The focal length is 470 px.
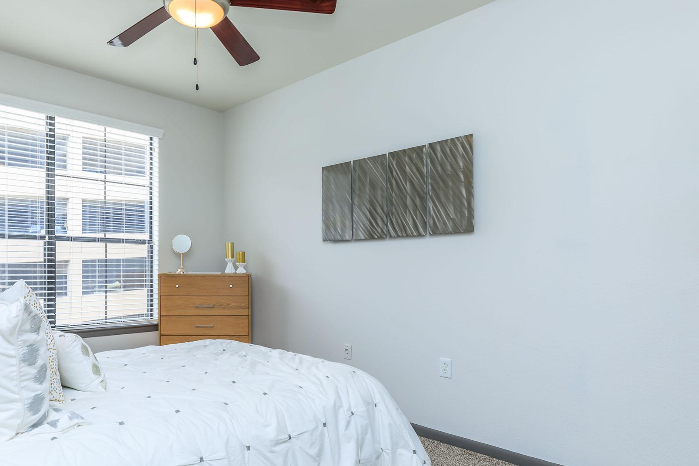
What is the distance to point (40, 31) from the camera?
2.83m

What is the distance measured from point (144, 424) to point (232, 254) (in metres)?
2.85

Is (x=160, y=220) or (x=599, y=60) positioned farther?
(x=160, y=220)

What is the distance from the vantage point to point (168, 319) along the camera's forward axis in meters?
3.51

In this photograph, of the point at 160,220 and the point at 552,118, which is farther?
the point at 160,220

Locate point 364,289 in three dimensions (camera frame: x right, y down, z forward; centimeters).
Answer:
(9, 41, 334)

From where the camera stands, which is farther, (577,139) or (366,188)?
(366,188)

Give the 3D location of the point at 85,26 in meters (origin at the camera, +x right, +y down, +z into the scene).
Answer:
(-1.65, -1.28, 2.81)

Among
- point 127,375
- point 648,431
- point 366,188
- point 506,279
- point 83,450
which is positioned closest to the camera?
point 83,450

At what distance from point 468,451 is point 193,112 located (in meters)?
3.54

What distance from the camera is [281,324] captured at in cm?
388

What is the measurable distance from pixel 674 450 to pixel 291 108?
3233mm

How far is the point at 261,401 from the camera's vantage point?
155cm

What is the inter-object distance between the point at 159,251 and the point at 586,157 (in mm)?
3142

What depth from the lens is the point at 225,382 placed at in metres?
1.73

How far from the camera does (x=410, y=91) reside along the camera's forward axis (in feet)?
10.6

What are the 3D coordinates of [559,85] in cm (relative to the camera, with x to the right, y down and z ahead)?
(105, -74, 266)

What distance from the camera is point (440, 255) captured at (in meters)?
2.99

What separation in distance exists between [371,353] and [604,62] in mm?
2099

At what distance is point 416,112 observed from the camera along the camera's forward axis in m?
3.18

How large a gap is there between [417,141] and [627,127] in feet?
3.67

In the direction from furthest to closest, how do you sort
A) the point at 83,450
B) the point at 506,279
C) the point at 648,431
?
the point at 506,279 > the point at 648,431 > the point at 83,450

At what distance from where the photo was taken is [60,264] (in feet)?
10.7
